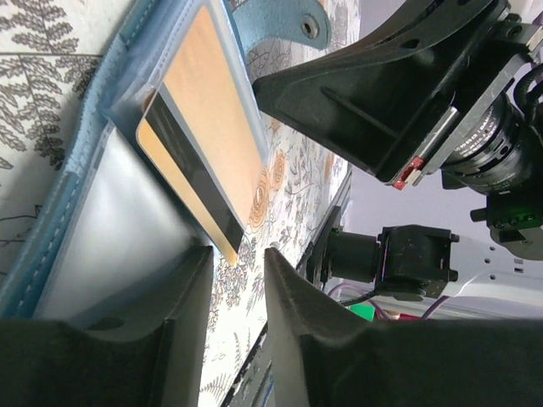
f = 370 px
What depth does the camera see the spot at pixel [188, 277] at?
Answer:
10.4 centimetres
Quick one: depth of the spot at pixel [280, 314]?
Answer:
8.7 centimetres
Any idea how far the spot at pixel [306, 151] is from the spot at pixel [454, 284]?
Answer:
23.1 centimetres
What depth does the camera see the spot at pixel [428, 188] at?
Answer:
73.1 centimetres
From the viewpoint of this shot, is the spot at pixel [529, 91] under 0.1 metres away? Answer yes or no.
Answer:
no
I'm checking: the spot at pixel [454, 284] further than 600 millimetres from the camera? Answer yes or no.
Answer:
no
